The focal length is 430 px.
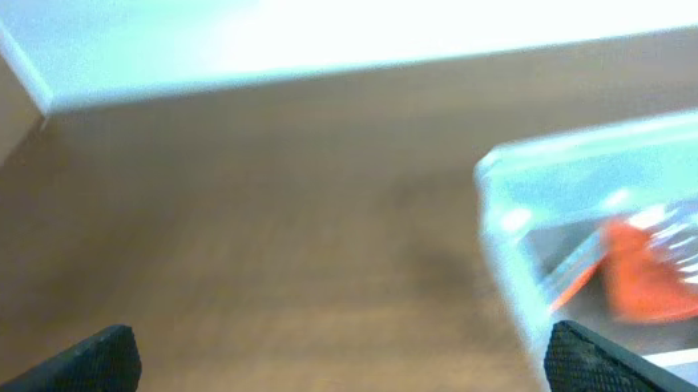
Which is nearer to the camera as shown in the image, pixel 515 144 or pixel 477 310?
pixel 477 310

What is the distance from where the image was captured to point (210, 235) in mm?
474

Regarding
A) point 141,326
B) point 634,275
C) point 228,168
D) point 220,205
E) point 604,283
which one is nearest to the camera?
point 634,275

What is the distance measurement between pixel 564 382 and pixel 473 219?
14.20 inches

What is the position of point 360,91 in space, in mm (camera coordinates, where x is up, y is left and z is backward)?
(153, -17, -629)

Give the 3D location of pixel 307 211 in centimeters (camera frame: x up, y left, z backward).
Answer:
(-1.8, 4.6, -47.9)

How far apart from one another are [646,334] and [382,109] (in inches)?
15.29

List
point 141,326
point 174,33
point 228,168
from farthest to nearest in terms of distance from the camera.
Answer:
point 174,33
point 228,168
point 141,326

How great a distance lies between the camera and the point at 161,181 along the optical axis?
1.810 ft

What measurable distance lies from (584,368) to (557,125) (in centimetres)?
49.8

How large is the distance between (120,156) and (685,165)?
0.662 meters

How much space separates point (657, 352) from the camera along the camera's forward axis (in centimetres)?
32.9

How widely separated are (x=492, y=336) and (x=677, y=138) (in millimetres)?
230

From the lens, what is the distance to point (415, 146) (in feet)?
1.735

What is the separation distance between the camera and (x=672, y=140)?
365 mm

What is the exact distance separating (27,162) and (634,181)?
77.2 centimetres

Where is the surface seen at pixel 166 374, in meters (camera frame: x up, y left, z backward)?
(-0.154, 0.158, -0.371)

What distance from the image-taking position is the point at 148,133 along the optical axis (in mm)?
632

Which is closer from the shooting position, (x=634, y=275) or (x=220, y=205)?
(x=634, y=275)

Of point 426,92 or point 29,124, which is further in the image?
point 29,124

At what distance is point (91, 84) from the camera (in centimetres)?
71.7

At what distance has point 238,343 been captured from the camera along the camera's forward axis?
381 millimetres

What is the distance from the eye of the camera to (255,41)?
66.5 centimetres
